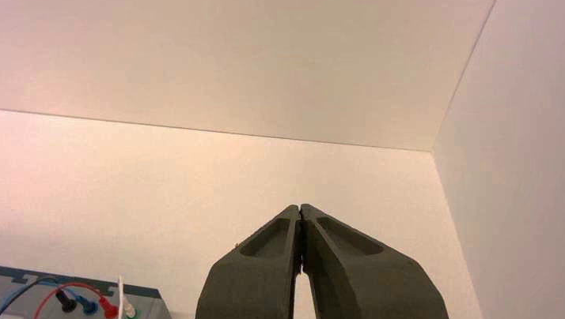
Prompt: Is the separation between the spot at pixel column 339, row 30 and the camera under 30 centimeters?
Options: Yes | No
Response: No

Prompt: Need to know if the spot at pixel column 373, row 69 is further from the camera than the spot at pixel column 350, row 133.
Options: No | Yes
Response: No

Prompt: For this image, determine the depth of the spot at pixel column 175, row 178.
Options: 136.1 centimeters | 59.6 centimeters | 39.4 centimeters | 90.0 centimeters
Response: 59.6 centimeters

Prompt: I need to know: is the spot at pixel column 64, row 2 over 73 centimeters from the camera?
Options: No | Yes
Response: No

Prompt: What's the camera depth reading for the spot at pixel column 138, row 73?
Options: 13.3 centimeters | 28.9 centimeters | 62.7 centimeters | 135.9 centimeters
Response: 62.7 centimeters

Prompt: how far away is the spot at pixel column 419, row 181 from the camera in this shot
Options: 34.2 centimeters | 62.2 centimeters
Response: 62.2 centimeters

